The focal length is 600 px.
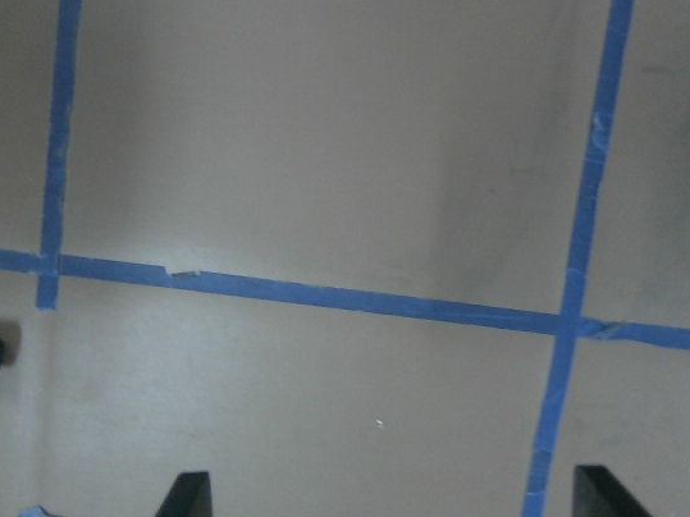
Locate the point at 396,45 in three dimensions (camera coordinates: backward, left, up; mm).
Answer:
(-268, -23, 96)

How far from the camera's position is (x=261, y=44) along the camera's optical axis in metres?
0.269

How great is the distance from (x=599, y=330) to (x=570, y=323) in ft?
0.048

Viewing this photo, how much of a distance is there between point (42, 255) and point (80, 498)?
0.122m

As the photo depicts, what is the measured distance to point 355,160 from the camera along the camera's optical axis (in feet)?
0.900

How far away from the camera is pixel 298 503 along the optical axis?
29.3 cm

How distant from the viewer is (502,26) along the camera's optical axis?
0.267 m

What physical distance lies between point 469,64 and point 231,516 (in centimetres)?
24.5

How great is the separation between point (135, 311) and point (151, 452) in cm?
7.1

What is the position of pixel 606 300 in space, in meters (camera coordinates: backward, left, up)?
(-0.280, -0.123, -0.020)

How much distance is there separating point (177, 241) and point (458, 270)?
13.3cm

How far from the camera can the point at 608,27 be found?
26.6 centimetres

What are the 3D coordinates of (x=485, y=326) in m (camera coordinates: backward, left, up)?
(-0.282, -0.067, -0.033)

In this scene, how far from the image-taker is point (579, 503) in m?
0.140

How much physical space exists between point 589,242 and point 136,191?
0.212m

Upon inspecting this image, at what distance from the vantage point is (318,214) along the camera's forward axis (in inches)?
10.92

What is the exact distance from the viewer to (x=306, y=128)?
273 millimetres

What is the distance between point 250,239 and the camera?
0.279m
